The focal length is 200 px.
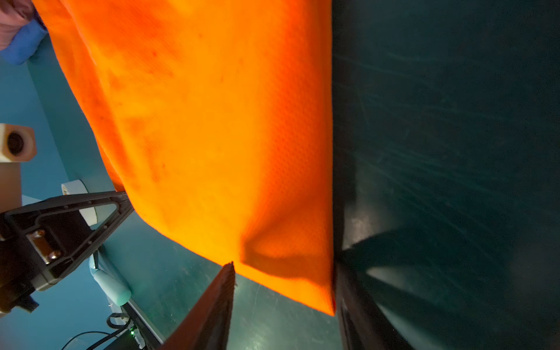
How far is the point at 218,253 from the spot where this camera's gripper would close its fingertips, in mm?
46

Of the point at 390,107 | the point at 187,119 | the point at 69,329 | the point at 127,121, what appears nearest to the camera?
the point at 390,107

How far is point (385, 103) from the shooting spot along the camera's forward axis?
68mm

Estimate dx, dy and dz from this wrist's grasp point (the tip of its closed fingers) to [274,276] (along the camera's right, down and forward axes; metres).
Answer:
(-0.003, 0.004, 0.007)

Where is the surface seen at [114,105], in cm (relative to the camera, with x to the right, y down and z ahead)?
(-10.2, -3.3, 11.9)

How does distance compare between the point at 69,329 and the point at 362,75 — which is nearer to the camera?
the point at 362,75

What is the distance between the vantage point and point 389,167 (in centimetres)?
7.2

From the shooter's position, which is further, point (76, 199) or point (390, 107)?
point (76, 199)

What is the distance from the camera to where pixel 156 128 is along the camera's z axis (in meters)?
0.110

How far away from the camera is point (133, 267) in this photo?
313mm

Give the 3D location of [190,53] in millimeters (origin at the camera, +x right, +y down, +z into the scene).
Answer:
(-40, -45, 86)

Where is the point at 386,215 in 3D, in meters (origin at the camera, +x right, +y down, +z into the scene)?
(0.041, 0.019, 0.077)

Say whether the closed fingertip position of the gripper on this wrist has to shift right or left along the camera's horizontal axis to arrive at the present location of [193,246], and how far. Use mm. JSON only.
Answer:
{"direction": "left", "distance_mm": 58}

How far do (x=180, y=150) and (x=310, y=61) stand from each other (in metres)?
0.079

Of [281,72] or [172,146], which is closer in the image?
[281,72]

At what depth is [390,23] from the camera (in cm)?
6.2

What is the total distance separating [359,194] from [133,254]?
35.1cm

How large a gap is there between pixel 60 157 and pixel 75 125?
262 mm

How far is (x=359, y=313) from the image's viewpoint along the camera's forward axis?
0.066 m

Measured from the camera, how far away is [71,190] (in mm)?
369

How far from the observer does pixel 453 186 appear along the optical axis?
0.063 m

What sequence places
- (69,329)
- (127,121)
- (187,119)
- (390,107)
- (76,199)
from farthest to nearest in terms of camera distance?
(69,329), (76,199), (127,121), (187,119), (390,107)

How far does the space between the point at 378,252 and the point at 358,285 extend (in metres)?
0.015

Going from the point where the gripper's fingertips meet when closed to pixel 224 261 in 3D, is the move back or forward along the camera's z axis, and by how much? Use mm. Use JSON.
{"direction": "forward", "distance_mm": 27}

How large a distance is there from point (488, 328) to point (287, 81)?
0.348ft

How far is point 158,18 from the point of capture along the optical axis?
0.289 ft

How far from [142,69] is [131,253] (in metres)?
0.305
